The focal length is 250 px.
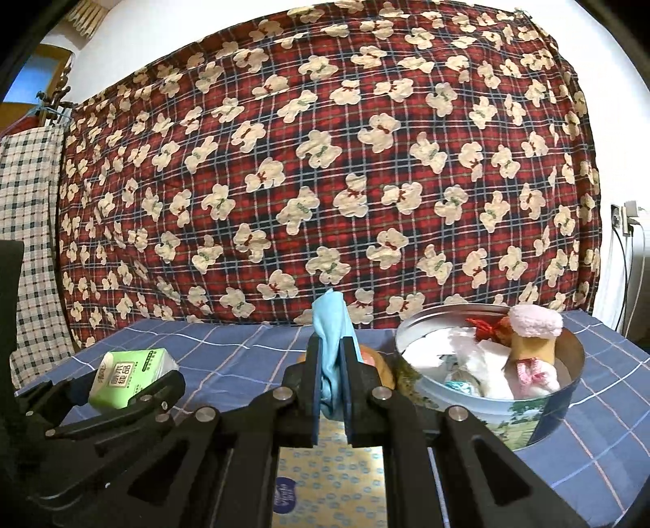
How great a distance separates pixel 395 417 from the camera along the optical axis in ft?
0.205

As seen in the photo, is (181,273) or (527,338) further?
(181,273)

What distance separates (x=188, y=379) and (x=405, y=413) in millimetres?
343

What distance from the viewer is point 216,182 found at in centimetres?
42.3

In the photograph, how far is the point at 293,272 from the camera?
0.456 m

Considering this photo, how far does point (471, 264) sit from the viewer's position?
1.427 ft

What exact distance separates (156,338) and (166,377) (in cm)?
40.5

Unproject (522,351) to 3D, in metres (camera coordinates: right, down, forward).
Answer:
(0.250, 0.092, 0.239)

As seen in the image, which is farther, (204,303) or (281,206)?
(204,303)

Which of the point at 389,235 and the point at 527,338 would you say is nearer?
the point at 527,338

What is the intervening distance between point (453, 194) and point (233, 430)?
0.470m

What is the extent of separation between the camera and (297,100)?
1.263 ft

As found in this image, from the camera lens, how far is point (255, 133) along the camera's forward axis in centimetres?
39.4

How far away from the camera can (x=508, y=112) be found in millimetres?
343

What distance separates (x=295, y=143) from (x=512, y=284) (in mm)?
516

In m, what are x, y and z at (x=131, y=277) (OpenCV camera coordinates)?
(-0.545, -0.006, 0.533)

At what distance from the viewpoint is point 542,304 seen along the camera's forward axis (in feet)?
1.404

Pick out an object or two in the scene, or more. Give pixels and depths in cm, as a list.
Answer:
- blue cloth (331, 325): 12.5 cm
